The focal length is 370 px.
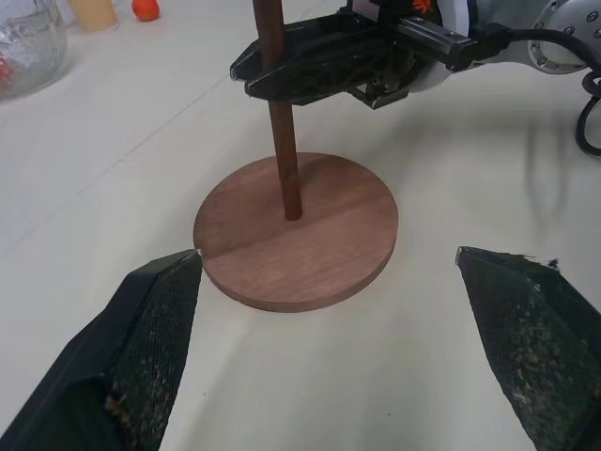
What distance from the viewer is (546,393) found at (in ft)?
0.219

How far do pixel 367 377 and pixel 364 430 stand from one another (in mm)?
26

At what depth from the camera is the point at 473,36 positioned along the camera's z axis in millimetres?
171

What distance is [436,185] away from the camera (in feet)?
0.933

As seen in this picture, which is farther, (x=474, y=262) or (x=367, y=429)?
(x=367, y=429)

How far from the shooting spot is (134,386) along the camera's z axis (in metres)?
0.062

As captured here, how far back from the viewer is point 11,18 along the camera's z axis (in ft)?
1.434

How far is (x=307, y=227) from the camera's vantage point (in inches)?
9.37

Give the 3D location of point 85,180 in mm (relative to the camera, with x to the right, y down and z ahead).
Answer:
(-193, -40, 327)

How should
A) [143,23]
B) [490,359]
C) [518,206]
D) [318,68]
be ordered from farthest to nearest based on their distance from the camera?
[143,23] > [518,206] > [318,68] > [490,359]

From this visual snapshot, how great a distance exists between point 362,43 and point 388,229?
108 mm

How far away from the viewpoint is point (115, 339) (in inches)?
2.40

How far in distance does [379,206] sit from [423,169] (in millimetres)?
77

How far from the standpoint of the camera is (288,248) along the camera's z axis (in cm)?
22.8

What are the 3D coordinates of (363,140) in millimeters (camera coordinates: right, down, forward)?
(54, -74, 324)

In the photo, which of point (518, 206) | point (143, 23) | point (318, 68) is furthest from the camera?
point (143, 23)

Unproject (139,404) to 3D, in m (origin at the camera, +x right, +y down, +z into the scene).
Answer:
(-0.028, 0.031, 0.063)

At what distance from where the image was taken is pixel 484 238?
24.7 cm

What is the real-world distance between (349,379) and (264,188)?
0.140 metres

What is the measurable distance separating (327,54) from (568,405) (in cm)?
15.6

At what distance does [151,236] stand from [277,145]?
13.3 cm

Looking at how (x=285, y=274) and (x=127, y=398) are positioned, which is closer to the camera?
(x=127, y=398)

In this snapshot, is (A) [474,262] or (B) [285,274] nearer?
(A) [474,262]
